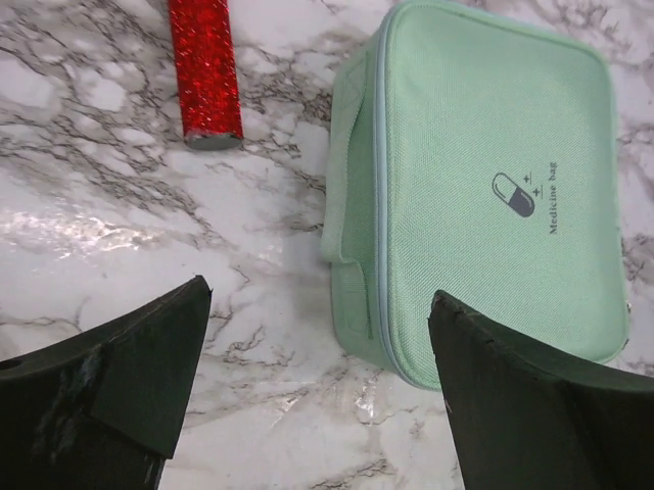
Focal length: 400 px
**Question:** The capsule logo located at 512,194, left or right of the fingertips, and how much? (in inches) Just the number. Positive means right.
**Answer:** 5.1

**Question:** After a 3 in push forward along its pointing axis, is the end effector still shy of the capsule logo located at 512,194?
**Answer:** Yes.

